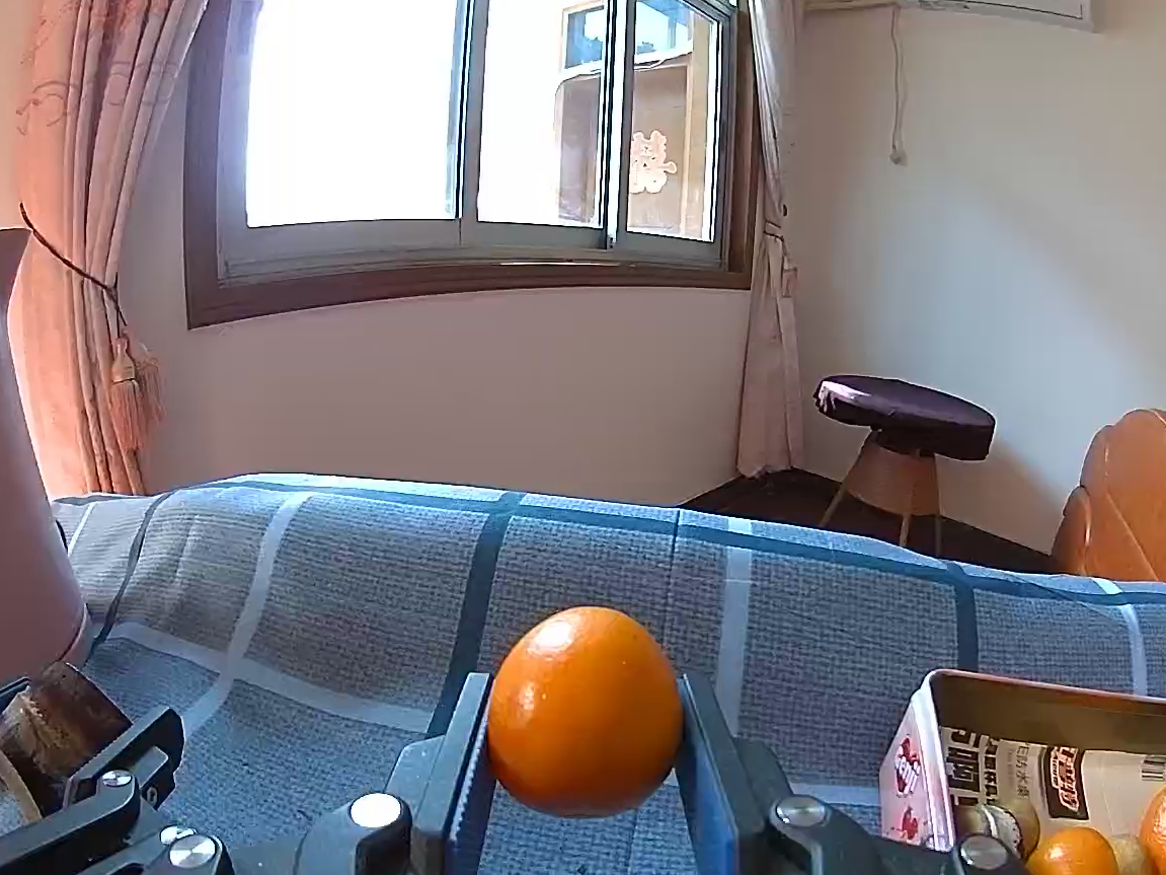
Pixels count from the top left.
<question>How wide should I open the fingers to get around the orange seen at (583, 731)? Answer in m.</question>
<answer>0.032</answer>
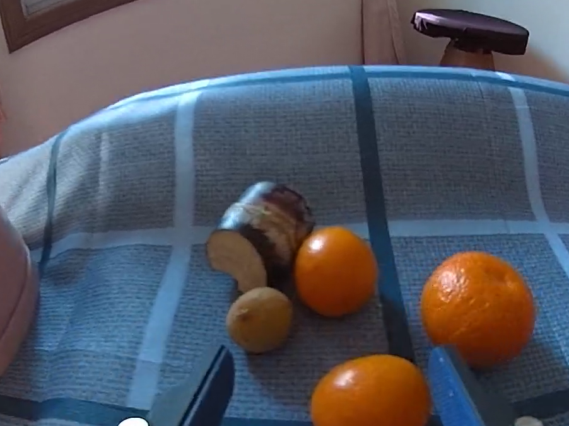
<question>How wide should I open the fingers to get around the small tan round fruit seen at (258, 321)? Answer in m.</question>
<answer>0.027</answer>
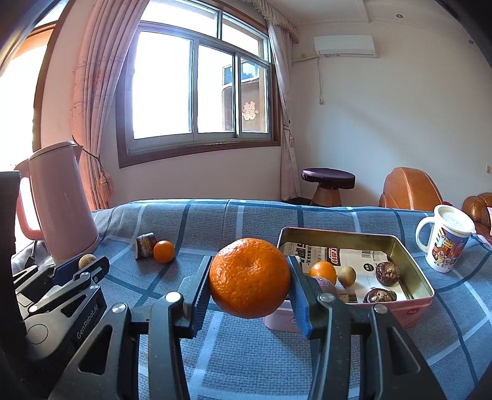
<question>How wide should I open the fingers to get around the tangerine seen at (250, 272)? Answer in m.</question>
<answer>0.042</answer>
